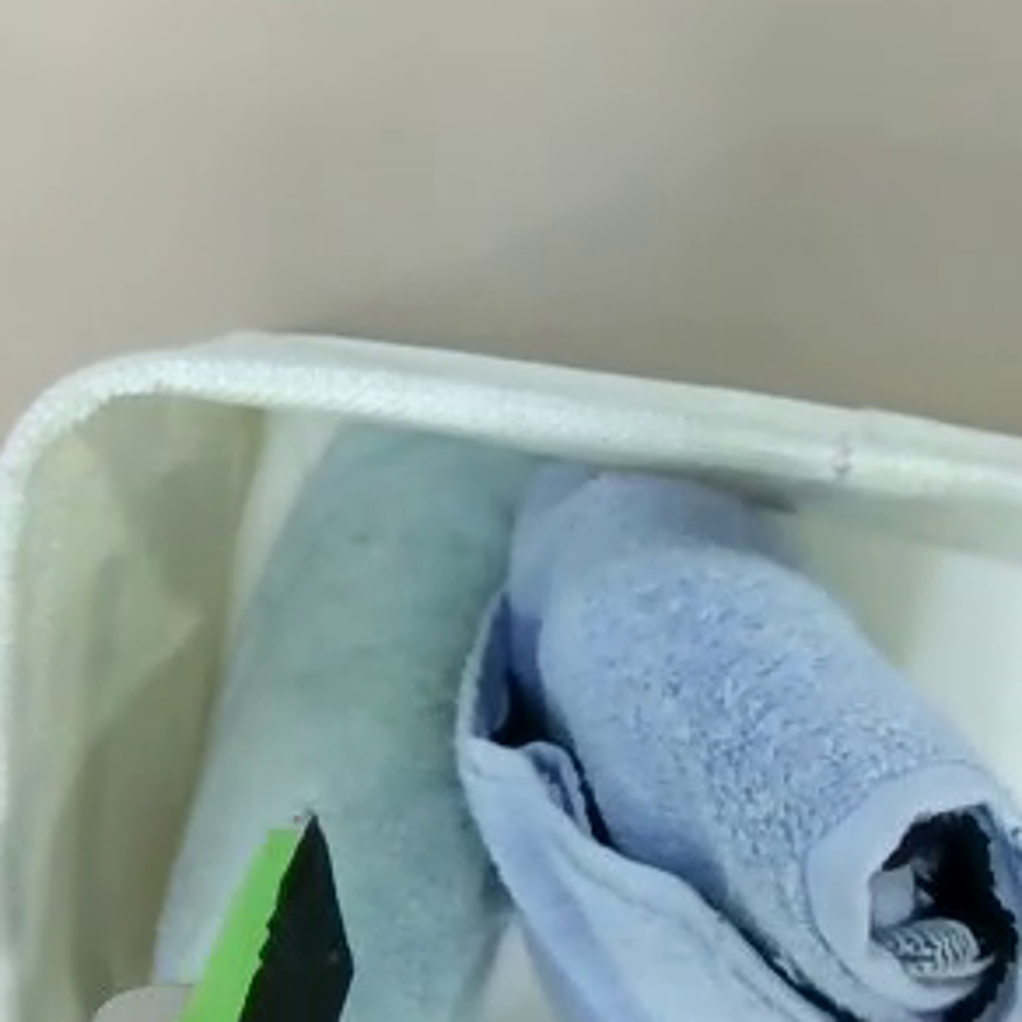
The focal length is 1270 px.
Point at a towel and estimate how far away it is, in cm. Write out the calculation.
Location: (383, 575)
Endpoints: (197, 796), (488, 873)
Size in pixels = sqrt((488 - 197)^2 + (873 - 796)^2) = 301 px
True size ≈ 6.5 cm
Depth = focal length * true size / size in pixels = 1270 * 6.5 / 301 = 27.4 cm
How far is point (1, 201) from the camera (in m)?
0.313
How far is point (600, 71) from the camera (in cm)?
32.0
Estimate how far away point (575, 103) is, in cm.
32.1
